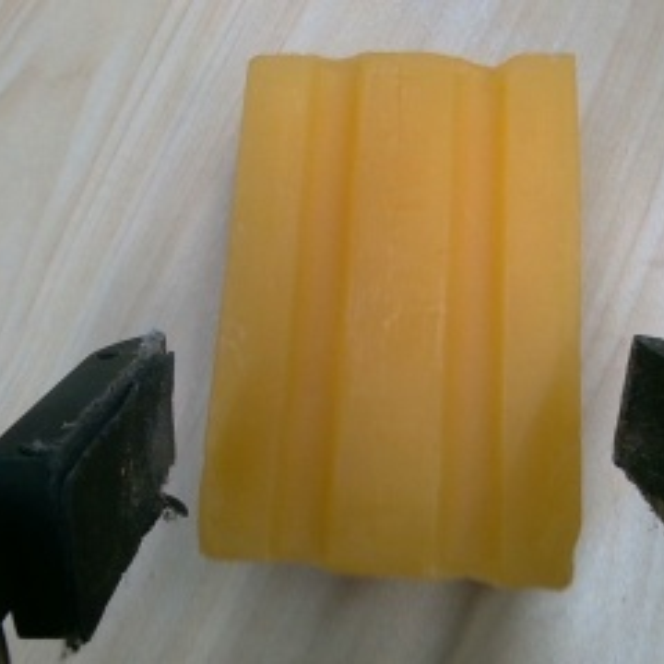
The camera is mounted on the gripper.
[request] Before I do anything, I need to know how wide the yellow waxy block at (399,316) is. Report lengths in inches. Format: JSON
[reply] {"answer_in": 2.7}
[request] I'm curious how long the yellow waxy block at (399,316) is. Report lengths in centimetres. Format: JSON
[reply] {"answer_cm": 10.3}
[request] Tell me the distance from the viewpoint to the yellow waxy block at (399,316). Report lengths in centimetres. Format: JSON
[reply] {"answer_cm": 11.5}
